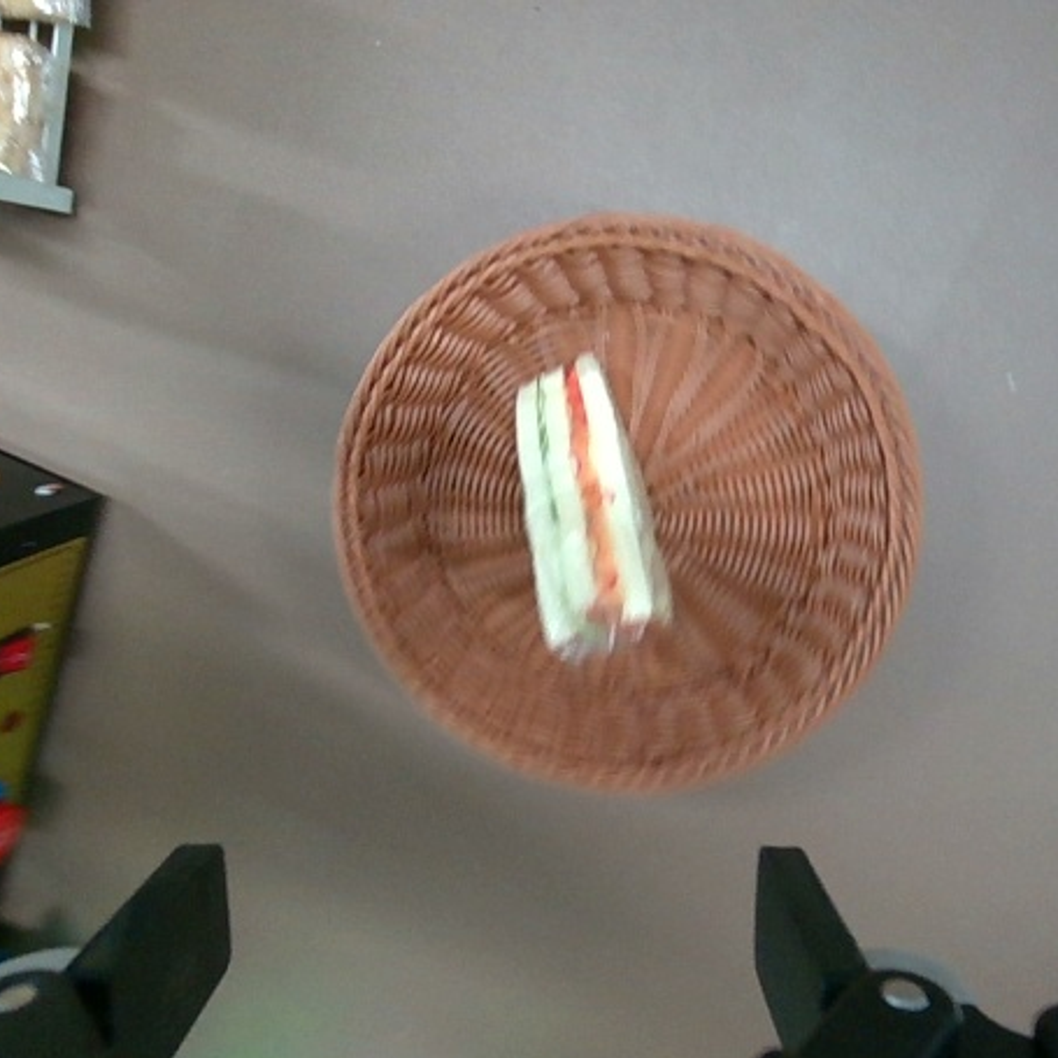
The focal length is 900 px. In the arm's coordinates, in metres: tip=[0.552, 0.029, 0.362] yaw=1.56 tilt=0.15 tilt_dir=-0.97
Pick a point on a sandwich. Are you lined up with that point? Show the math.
Sandwich: pixel (584, 510)
Where the gripper would land: (602, 552)
Gap right in the image ≈ -0.009 m
Gap up in the image ≈ 0.015 m
Image right, in the arm's axes = (cos(yaw), sin(yaw)) = (cos(1.56), sin(1.56)) = (0.011, 1.000)
Image up, in the arm's axes = (-sin(yaw), cos(yaw)) = (-1.000, 0.011)
Move = gap right × image right + gap up × image up = -0.009 × (0.011, 1.000) + 0.015 × (-1.000, 0.011) = (-0.015, -0.009) m
Target = tip + move = (0.552, 0.029) + (-0.015, -0.009) = (0.537, 0.020) m
Length of the move = √((-0.015)² + (-0.009)²) = 0.017 m
Lined up (within 0.02 m)? 0.017 < 0.02, so yes
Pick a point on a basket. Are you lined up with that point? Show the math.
Basket: pixel (791, 605)
Where the gripper would land: (602, 552)
Gap right in the image ≈ 0.097 m
Gap up in the image ≈ -0.050 m
Image right, in the arm's axes = (cos(yaw), sin(yaw)) = (cos(1.56), sin(1.56)) = (0.011, 1.000)
Image up, in the arm's axes = (-sin(yaw), cos(yaw)) = (-1.000, 0.011)
Move = gap right × image right + gap up × image up = 0.097 × (0.011, 1.000) + (-0.050) × (-1.000, 0.011) = (0.051, 0.096) m
Target = tip + move = (0.552, 0.029) + (0.051, 0.096) = (0.603, 0.125) m
Length of the move = √(0.051² + 0.096²) = 0.109 m
Lined up (within 0.02 m)? 0.109 ≥ 0.02, so no
